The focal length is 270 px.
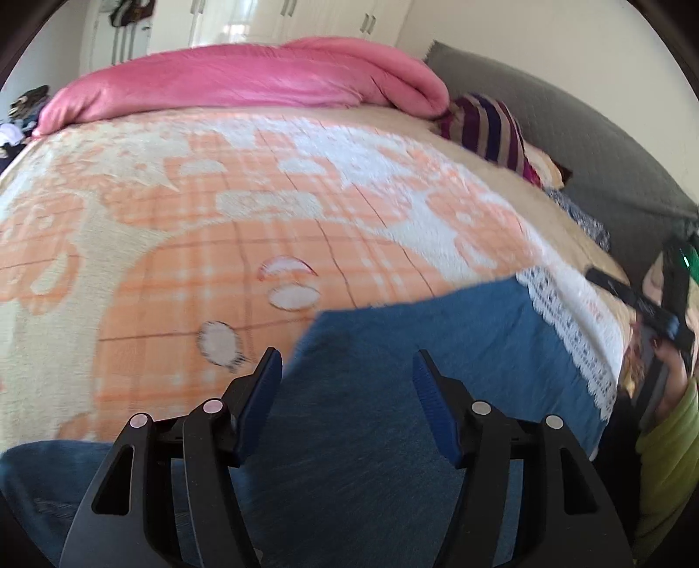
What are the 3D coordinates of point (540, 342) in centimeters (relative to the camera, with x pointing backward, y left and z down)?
(-20.7, -18.7, 5.3)

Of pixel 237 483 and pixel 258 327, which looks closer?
pixel 237 483

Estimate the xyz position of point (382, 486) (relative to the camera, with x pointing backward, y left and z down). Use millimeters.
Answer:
(-104, -17, 97)

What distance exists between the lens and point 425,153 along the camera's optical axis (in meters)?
0.548

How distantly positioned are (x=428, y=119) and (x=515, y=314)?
3.941 ft

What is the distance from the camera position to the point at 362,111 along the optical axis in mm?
791

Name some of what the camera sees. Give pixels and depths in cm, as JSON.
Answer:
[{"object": "blue pants", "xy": [477, 353], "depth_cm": 17.9}, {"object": "orange blanket", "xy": [175, 262], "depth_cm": 17.1}]

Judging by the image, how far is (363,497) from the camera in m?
0.098

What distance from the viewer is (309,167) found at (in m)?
0.328

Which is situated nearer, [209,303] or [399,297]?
[209,303]

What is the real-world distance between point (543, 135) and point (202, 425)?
166.9 cm

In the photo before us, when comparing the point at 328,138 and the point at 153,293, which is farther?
the point at 328,138

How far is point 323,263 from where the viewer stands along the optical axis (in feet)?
0.708

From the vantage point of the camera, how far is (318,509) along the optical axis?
0.089 metres

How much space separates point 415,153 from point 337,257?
0.405m

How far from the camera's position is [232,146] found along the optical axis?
325 millimetres

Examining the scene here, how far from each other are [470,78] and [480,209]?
164.3cm

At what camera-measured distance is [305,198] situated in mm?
273
